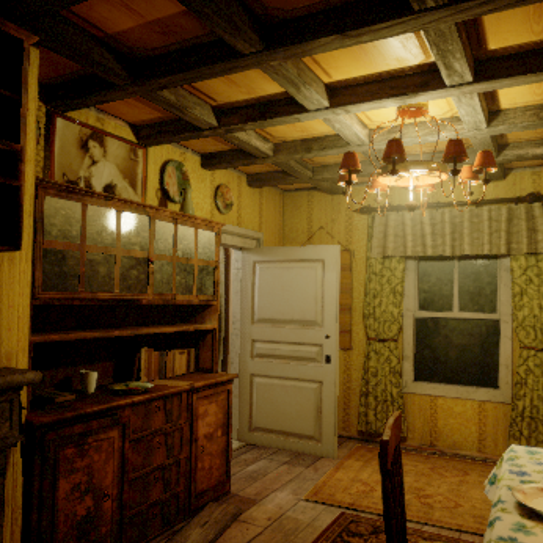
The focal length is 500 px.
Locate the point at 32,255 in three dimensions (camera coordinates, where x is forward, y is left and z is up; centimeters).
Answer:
(264, 127, 9)

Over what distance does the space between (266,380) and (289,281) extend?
1.07m

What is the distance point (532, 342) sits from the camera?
479 cm

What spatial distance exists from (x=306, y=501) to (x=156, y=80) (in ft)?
10.5

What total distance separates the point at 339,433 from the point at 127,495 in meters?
3.21

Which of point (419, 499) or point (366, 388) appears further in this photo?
point (366, 388)

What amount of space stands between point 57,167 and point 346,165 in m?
1.90

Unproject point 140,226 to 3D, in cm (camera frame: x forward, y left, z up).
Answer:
(328, 86, 29)

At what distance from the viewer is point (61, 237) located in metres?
2.79

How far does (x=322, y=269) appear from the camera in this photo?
5.05 m

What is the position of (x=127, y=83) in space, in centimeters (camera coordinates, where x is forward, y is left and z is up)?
(292, 84, 108)

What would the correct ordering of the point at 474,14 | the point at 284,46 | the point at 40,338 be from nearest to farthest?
the point at 474,14, the point at 284,46, the point at 40,338

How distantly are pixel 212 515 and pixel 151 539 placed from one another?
0.47m

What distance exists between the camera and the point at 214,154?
467 centimetres

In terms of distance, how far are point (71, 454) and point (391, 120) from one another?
3081 millimetres

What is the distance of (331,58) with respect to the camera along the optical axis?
2.83m

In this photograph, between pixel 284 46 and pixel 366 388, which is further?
pixel 366 388

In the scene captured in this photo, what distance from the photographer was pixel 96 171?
11.8 ft

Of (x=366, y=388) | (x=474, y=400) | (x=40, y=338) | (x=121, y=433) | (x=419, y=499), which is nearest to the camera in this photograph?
(x=40, y=338)

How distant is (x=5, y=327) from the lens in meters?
2.38

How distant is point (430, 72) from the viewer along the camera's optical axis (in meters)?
2.94

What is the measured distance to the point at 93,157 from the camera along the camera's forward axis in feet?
11.8

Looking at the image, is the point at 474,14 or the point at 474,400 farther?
the point at 474,400
